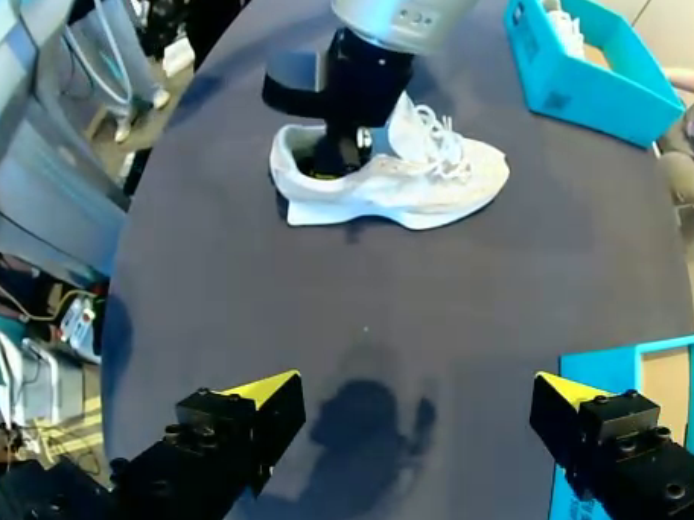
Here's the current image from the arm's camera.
Out of the spot at pixel (235, 116) and the spot at pixel (519, 485), which is closer in? Tell me briefly. Answer: Going with the spot at pixel (519, 485).
Tell me how far into the scene the spot at pixel (495, 326) sits, measured from the camera. In cm, please. Round it. Tell me briefly. Answer: 34 centimetres or so.
What's the camera's distance to the spot at pixel (331, 210) in cm? Round it. Tell me briefly. Answer: Maybe 38 centimetres.
Compute the depth of the spot at pixel (230, 359) in camera coordinates. In cm, please. Round it. Tell me briefly. Answer: 36 centimetres from the camera.
Find the distance between the spot at pixel (649, 318) and the camera. In cm, please. Round it. Tell me briefly. Answer: 32 centimetres, roughly.
Depth reading at the spot at pixel (477, 222) in cm? Round it. Tell me briefly. Answer: The depth is 39 centimetres.
